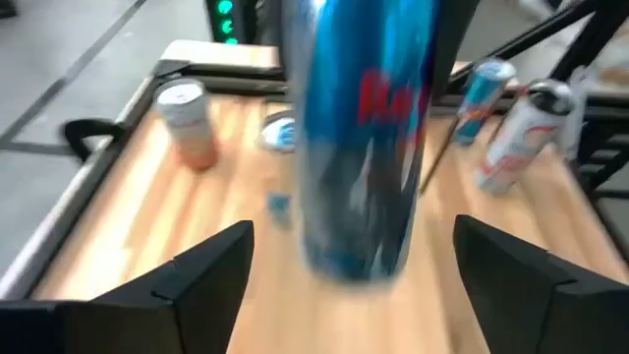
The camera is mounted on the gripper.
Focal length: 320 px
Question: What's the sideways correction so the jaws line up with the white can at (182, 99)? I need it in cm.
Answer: 18.1 centimetres left.

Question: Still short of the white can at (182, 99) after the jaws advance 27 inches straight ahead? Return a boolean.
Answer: False

